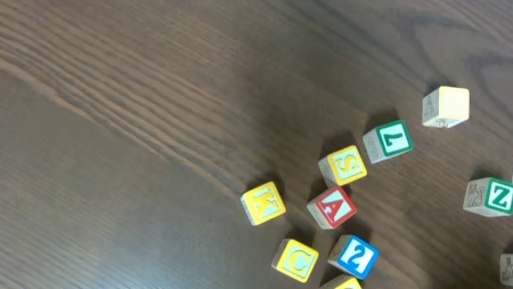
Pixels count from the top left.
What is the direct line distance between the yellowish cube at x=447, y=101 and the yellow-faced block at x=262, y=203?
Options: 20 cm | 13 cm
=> 20 cm
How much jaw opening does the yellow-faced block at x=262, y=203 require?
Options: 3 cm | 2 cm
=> 3 cm
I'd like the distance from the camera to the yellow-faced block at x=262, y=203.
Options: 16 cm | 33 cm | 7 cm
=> 33 cm
